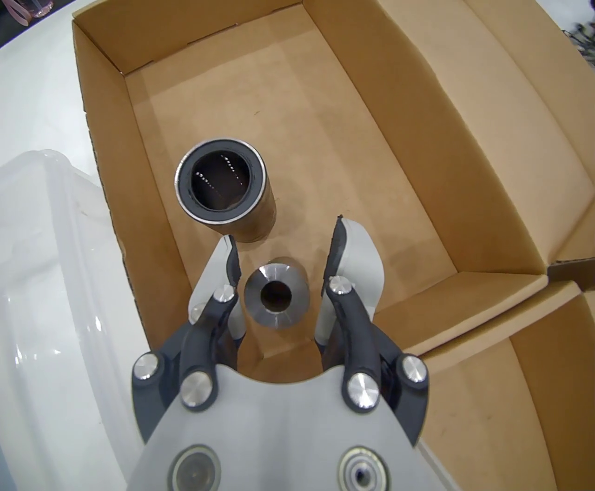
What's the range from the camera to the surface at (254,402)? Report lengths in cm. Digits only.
5.5
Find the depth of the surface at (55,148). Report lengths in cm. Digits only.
21.1
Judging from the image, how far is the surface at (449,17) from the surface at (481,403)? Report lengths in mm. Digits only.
323
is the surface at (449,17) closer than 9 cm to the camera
No
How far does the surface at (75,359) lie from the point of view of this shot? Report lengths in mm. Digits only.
177
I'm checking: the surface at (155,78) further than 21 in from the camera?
No
